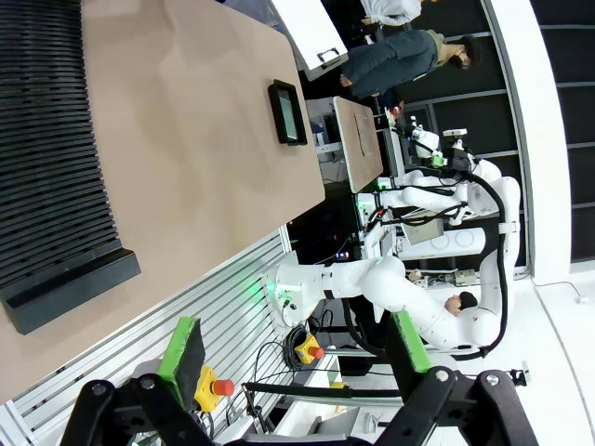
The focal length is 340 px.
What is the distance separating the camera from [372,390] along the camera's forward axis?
65.1 cm

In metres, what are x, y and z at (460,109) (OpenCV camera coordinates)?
(2.238, -1.627, 4.053)

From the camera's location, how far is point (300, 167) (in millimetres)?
1001

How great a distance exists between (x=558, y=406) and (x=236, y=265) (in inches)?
122.68

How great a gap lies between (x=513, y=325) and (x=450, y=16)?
407.7 centimetres

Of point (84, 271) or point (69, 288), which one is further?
point (84, 271)

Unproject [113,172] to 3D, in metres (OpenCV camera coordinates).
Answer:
(-0.254, -0.077, 0.417)

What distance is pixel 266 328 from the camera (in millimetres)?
990

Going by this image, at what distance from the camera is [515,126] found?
3754 mm

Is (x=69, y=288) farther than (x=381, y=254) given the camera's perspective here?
No

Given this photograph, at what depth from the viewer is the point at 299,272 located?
1.045 metres

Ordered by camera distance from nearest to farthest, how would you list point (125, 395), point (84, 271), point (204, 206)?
point (125, 395) < point (84, 271) < point (204, 206)

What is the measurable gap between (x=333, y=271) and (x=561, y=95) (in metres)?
4.502

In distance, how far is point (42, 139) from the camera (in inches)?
11.73

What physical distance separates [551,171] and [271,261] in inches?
167.48

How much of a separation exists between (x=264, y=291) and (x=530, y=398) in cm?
293.2

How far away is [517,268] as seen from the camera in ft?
13.825

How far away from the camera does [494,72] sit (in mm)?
3680

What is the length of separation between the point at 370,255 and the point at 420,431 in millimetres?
2092

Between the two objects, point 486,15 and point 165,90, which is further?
point 486,15

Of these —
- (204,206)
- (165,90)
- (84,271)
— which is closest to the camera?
(84,271)

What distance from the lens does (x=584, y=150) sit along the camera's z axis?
333.1 cm

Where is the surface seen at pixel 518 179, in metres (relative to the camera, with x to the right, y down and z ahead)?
(3.102, -0.677, 3.998)
